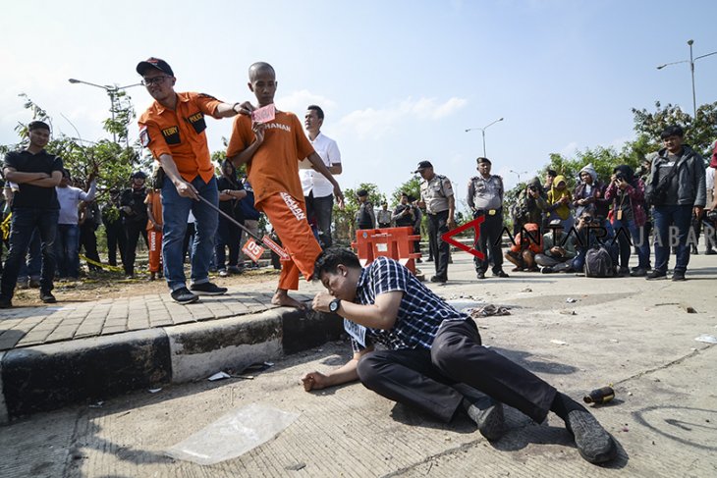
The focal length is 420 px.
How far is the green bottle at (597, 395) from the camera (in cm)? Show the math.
Opposite edges: (583, 400), (615, 392)
Actual span ≈ 14.8 cm
Span in the image = √((615 − 583)² + (400 − 392)²) = 33 px
Distance from the camera = focal length × actual span ÷ span in the image = 420 × 14.8 ÷ 33 = 188.4 cm
